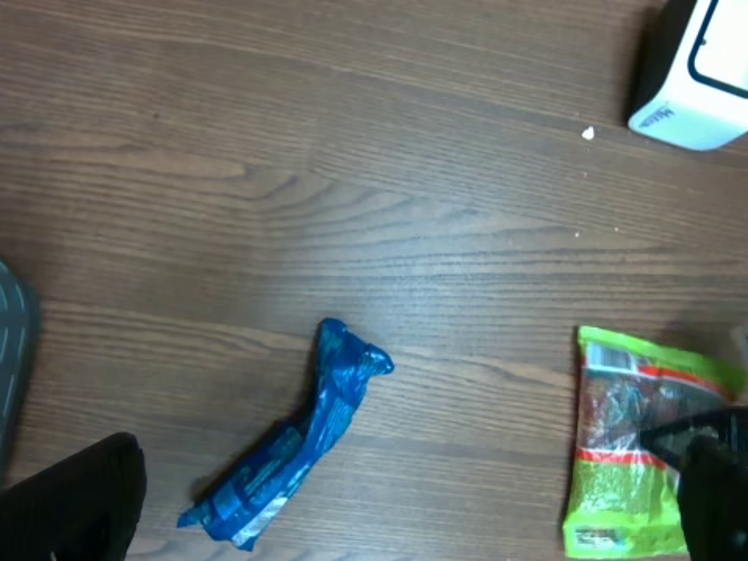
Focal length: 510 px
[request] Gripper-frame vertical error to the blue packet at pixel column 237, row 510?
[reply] down by 215 millimetres
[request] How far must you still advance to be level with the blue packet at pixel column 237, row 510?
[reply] 169 millimetres
